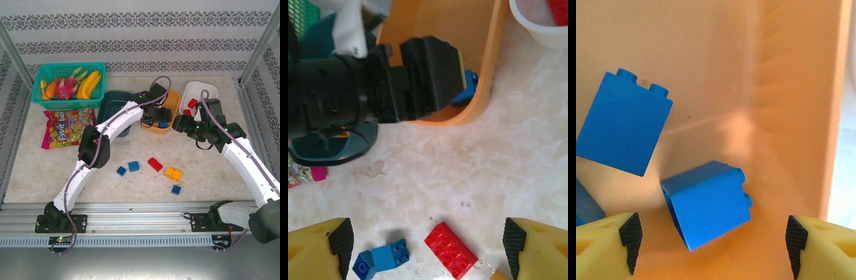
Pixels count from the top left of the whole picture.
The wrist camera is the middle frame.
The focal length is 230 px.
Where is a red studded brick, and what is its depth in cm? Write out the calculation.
Position in the image: (451, 250)
Opposite edges: (439, 260), (461, 240)
Size in the image = √((461 − 439)² + (260 − 240)²) = 30 px
Physical size ≈ 3.6 cm
Depth = focal length × physical size / size in the image = 230 × 3.6 / 30 = 27.6 cm
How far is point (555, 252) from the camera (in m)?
0.063
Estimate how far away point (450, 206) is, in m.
0.308
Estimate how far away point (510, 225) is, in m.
0.087
